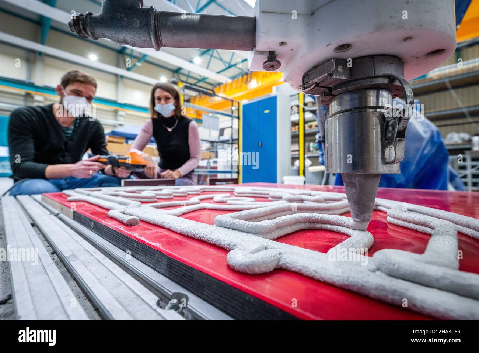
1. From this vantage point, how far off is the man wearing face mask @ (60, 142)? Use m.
Approx. 1.590 metres
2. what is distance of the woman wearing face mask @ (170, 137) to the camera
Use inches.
Approx. 72.6 inches
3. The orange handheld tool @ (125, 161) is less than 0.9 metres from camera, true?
No
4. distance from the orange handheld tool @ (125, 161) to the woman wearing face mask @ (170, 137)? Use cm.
Approx. 47.3 centimetres
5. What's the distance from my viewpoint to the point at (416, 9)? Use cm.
Approx. 46.6 centimetres
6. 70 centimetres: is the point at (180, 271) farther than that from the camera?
No
